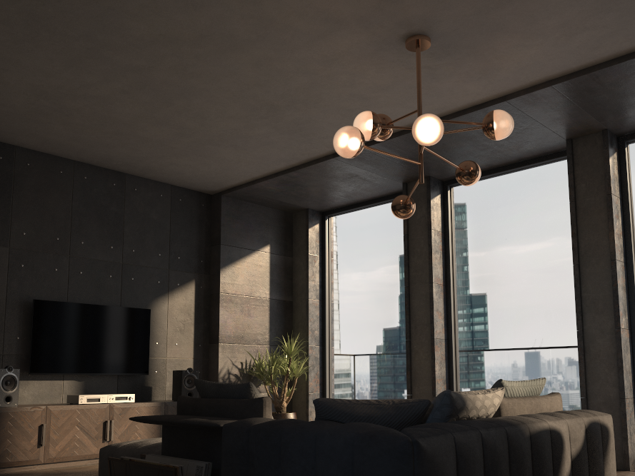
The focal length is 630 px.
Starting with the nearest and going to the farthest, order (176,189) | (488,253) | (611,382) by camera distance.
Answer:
(611,382) < (488,253) < (176,189)

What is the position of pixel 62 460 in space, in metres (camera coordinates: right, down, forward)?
(-2.30, 2.00, 5.55)

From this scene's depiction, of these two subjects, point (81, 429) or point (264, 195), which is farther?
point (264, 195)

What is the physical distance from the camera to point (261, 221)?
8.18m

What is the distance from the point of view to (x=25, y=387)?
19.5ft

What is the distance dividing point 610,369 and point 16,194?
5751 millimetres

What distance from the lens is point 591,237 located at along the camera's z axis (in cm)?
572

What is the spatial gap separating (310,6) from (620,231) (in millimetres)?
3488

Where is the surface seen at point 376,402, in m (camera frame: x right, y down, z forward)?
(0.26, 0.73, 2.74)

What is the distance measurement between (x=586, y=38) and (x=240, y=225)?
4.66 meters

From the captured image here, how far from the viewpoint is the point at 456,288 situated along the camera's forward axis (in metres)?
6.92

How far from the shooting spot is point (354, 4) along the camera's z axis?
4011 mm

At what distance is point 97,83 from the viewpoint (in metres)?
5.03

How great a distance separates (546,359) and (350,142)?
3561 millimetres

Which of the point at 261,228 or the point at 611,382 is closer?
the point at 611,382

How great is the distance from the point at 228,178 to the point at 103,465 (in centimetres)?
389

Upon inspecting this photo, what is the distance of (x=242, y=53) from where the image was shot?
15.1 feet

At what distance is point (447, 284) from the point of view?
6970 mm

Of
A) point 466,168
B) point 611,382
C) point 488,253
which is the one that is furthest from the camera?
point 488,253

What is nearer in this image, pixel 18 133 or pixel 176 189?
pixel 18 133

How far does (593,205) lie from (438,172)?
68.5 inches

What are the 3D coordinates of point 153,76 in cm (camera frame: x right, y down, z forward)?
(-124, -122, 491)

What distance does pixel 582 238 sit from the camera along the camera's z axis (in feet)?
18.9
